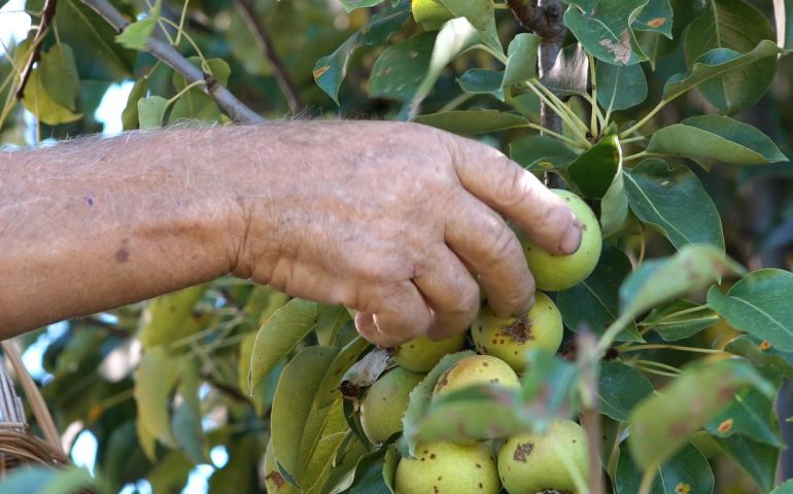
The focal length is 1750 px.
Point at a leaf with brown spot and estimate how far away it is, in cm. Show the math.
Pixel: (687, 408)
Opposite edges: (630, 447), (750, 364)
Apparent size = sqrt((750 - 630)^2 + (447 - 364)^2) = 146 px
Actual size: about 6.0 cm
Distance = focal length * actual size / apparent size = 1750 * 6.0 / 146 = 71.9 cm
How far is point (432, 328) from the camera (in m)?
1.020
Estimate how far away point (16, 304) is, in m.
1.041
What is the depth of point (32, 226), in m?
1.039
